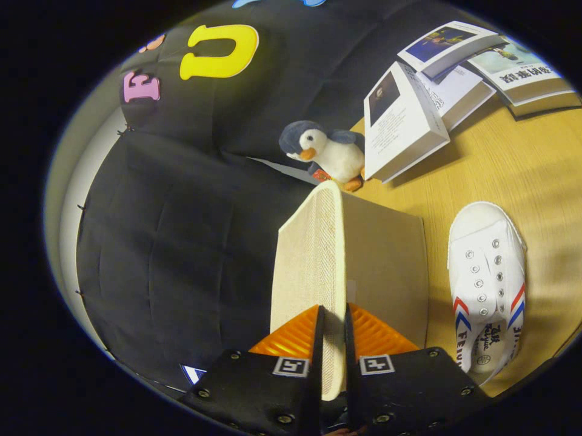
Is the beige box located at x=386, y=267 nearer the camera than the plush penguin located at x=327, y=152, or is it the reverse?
Closer: the beige box
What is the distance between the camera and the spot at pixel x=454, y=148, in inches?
The spot at pixel x=454, y=148 sits about 8.1 inches away.
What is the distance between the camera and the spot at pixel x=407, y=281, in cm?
Approximately 18.8 centimetres.
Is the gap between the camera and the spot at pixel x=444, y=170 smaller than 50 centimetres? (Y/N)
Y.
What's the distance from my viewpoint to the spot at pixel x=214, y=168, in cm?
That's 101.7 centimetres.
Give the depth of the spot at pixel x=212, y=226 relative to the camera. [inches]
Its depth is about 36.7 inches.
